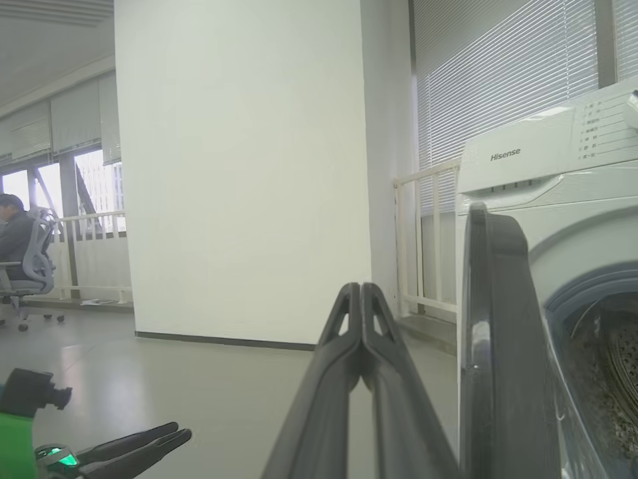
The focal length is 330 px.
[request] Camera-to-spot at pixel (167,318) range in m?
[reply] approx. 2.37 metres
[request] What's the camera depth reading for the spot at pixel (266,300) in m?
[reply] approx. 2.04 metres
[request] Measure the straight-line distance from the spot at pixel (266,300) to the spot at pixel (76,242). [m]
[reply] approx. 2.40 metres
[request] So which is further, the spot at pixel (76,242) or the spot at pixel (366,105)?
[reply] the spot at pixel (76,242)
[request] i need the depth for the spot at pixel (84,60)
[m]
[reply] approx. 2.85 metres
